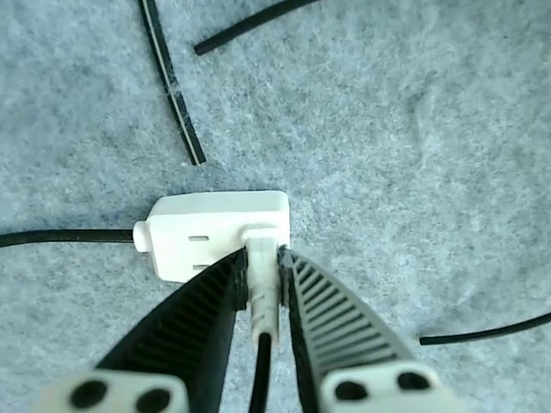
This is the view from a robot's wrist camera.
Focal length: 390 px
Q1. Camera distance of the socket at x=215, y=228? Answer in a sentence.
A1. It's 13.3 cm away.

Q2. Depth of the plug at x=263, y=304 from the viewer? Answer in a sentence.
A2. I'd estimate 11.9 cm.

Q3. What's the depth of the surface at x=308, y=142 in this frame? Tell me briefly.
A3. About 13.5 cm.

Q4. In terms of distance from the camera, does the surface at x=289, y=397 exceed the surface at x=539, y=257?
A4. Yes

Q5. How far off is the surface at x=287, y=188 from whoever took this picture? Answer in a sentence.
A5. Its depth is about 14.4 cm.

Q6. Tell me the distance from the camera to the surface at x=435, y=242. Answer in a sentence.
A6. Its depth is about 15.3 cm.

